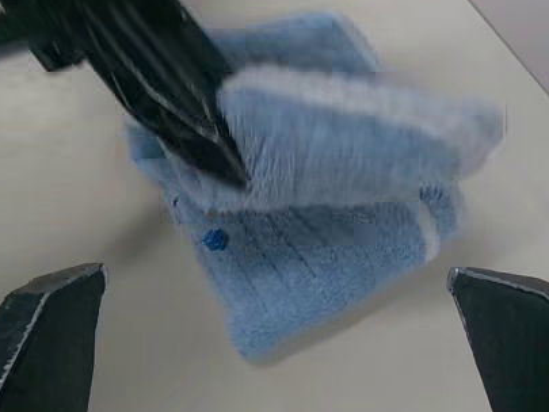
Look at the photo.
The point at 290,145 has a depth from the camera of 158 millimetres.
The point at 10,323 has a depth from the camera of 67 millimetres.
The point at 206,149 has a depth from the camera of 160 millimetres.
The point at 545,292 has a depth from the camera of 79 millimetres.
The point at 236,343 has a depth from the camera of 221 millimetres.
